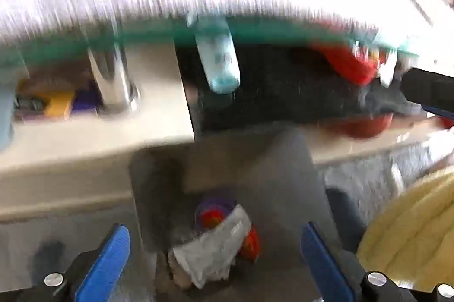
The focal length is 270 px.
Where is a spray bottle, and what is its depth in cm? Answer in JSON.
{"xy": [216, 63], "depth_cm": 29.0}
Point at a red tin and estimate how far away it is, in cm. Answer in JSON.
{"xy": [346, 63], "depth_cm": 35.7}
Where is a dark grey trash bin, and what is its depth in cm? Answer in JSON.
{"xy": [285, 180], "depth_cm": 27.0}
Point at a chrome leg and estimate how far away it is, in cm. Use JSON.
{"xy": [113, 80], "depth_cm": 23.2}
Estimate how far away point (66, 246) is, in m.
0.393
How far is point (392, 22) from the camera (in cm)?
17.0
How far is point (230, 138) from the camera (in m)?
0.279
